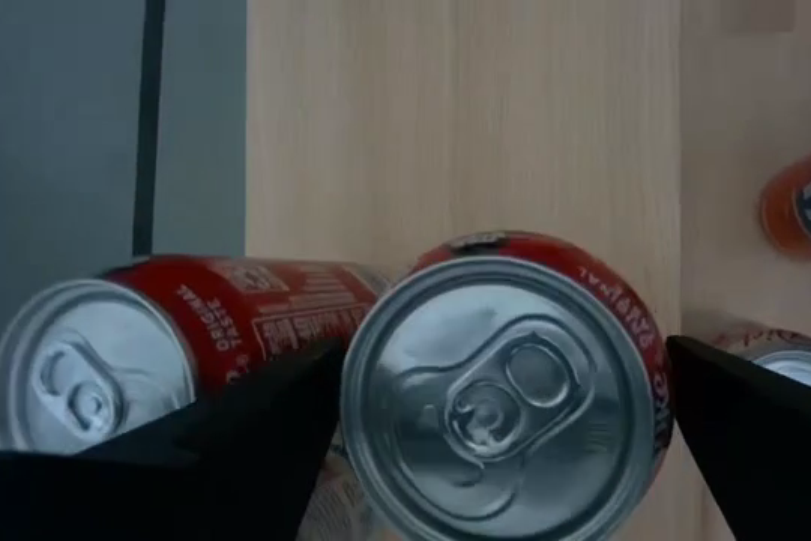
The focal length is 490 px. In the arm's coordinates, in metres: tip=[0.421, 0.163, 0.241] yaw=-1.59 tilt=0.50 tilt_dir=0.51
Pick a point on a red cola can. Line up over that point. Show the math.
Red cola can: at (499, 394)
Going straight down, the gripper lands at: (510, 359)
Offset right in the picture ≈ 0.004 m
Offset up in the picture ≈ -0.003 m
Picture right, in the arm's axes = (cos(yaw), sin(yaw)) = (cos(-1.59), sin(-1.59)) = (-0.019, -1.000)
Picture up, in the arm's axes = (-sin(yaw), cos(yaw)) = (1.000, -0.019)
Move = offset right × picture right + offset up × picture up = 0.004 × (-0.019, -1.000) + (-0.003) × (1.000, -0.019) = (-0.003, -0.004) m
Goal = tip + move = (0.421, 0.163) + (-0.003, -0.004) = (0.418, 0.159) m
Length of the move = √((-0.003)² + (-0.004)²) = 0.005 m
Lined up already (within 0.02 m)? 0.005 < 0.02, so yes
